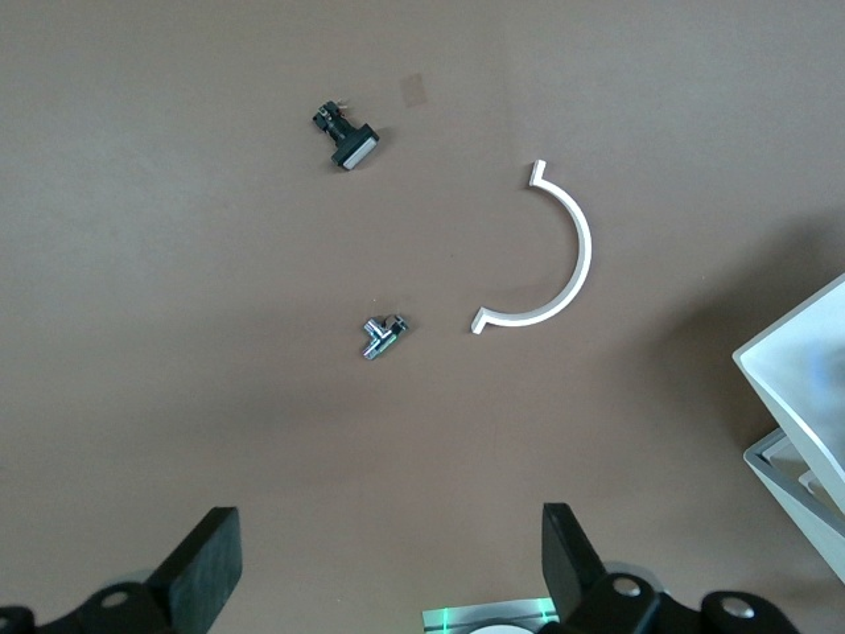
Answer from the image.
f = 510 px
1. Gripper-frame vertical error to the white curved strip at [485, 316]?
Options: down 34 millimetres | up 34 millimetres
up 34 millimetres
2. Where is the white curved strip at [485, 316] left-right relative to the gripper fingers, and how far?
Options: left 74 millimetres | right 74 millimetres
right 74 millimetres
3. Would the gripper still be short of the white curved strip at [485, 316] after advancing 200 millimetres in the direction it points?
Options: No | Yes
Yes
